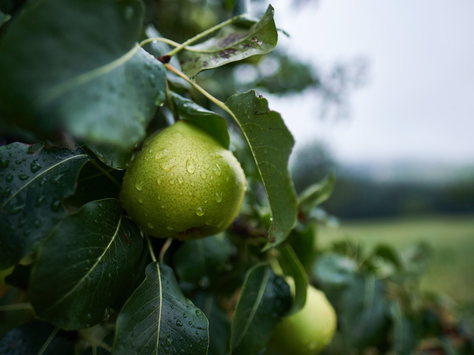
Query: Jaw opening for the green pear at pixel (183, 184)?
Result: The green pear at pixel (183, 184): about 62 mm.
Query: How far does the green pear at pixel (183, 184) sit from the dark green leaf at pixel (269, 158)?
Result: They're about 44 mm apart.
